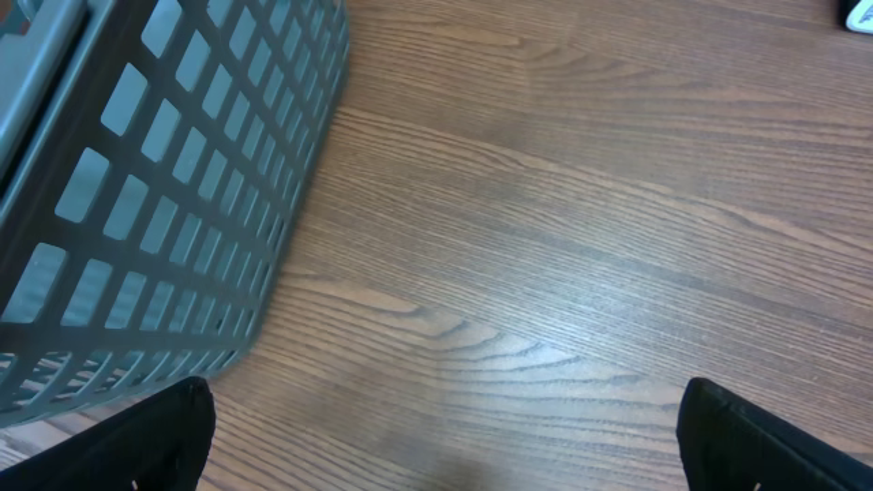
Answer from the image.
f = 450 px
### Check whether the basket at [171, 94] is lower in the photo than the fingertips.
No.

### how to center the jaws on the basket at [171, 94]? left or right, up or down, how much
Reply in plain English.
That's 0.112 metres left and 0.048 metres up.

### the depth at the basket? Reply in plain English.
0.185 metres.

